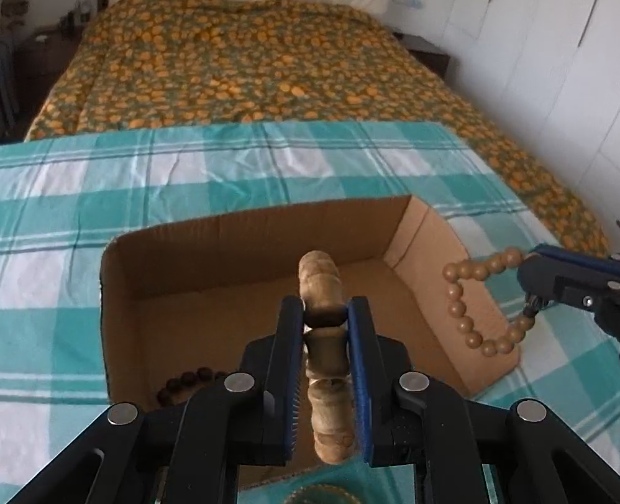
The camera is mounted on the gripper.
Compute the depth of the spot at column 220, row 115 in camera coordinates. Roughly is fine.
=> 45 inches
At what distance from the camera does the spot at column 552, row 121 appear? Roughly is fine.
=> 70 inches
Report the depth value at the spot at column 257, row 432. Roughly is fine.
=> 3 inches
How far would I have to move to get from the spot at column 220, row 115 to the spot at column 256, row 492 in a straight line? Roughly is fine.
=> 44 inches
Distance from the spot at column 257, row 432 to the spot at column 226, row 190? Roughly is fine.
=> 17 inches
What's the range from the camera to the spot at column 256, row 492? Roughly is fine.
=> 10 inches
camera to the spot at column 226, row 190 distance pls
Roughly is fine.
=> 18 inches
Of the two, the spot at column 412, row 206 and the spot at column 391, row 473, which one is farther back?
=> the spot at column 412, row 206
